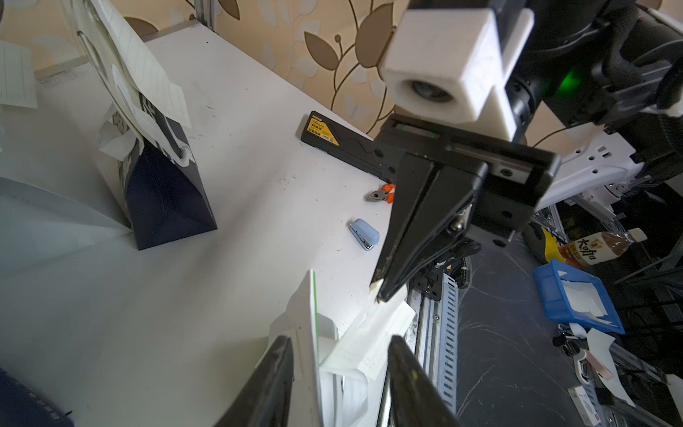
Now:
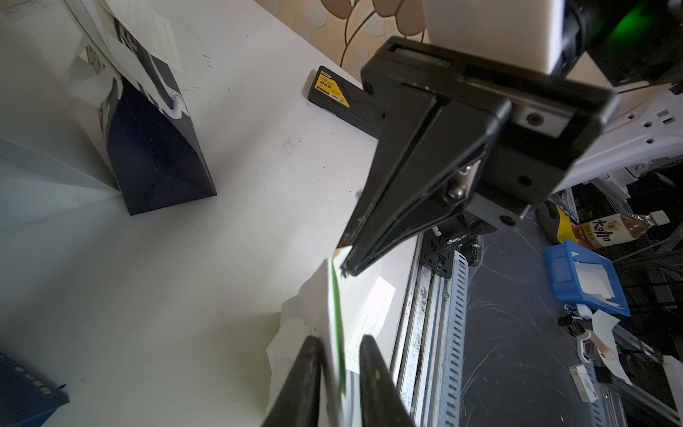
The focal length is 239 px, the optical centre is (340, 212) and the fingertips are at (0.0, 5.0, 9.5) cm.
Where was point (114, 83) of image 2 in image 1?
[137, 142]
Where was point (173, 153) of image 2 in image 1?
[180, 195]
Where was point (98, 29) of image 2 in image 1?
[128, 103]
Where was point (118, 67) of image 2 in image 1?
[141, 130]
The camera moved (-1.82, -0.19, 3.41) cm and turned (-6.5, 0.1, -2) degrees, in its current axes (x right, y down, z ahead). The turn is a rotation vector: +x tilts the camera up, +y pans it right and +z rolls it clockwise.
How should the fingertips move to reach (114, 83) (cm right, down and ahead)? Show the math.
In image 1: (137, 142)
Lens distortion: small, but non-square pixels can throw off triangulation
Depth by eye ≈ 17.7 cm
Right of the camera ≈ -16.8 cm
Down from the camera ≈ -9.0 cm
Offset = (right, down, depth) - fingertips = (-16.8, -9.0, 17.7) - (0.0, 5.0, 9.5) = (-16.8, -14.0, 8.2) cm
Between the fingers? no
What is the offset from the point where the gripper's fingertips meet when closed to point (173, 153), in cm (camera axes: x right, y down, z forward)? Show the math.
In image 1: (180, 195)
Lens distortion: small
Without the rotation = (180, 195) rotated by (6.5, -0.1, 2) degrees = (178, 162)
Shift in y = 162 - 153 = 9 px, too small to triangulate
Depth by eye ≈ 25.5 cm
Right of the camera ≈ -17.9 cm
Down from the camera ≈ -5.9 cm
Offset = (right, down, depth) - fingertips = (-17.9, -5.9, 25.5) - (0.0, 5.0, 9.5) = (-17.9, -10.9, 16.0) cm
Between the fingers? no
